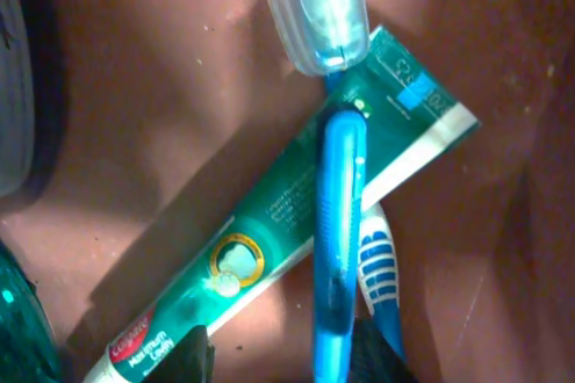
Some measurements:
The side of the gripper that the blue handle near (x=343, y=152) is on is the right.
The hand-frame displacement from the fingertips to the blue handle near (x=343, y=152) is 0.7 inches right, 1.8 inches up and 0.5 inches forward.
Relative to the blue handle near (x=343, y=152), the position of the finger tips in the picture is lower.
